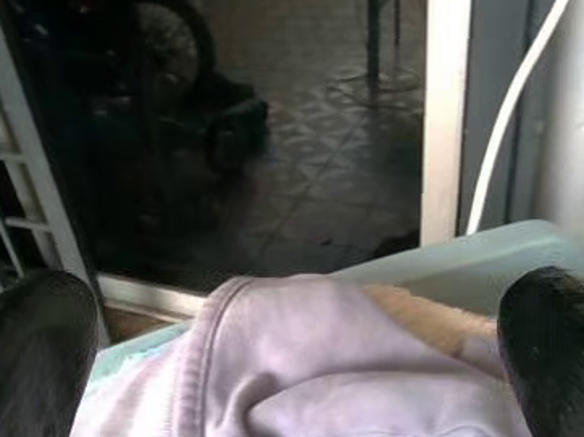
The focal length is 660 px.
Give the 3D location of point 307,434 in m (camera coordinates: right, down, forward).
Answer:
(0.005, 0.070, 0.207)

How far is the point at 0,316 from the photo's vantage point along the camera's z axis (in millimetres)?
75

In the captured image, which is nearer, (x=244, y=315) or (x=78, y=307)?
(x=78, y=307)

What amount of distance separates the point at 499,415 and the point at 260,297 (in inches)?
4.31

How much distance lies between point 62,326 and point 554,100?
0.651 metres

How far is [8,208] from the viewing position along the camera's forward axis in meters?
0.986

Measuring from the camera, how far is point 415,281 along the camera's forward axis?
0.358m

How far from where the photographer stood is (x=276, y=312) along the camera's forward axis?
0.254 metres

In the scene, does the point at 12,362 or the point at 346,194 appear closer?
the point at 12,362

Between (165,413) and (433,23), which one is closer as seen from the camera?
(165,413)

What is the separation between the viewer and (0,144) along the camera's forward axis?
92.8cm

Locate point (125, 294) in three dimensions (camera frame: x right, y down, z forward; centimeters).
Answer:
(-27.8, 12.7, 107.7)

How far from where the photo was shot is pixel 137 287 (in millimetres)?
1062

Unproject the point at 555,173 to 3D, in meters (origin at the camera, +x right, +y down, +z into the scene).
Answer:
(0.272, -0.045, 0.694)

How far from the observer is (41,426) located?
0.076 metres

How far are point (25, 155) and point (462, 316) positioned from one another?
798 mm

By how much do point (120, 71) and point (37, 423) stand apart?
927 millimetres

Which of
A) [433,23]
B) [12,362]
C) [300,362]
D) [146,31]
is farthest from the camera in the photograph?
[146,31]

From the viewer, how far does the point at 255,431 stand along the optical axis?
21.8 cm

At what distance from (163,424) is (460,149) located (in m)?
0.538

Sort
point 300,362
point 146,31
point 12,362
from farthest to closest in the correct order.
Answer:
point 146,31 → point 300,362 → point 12,362

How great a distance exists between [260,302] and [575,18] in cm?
48.7

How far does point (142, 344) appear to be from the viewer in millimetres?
292
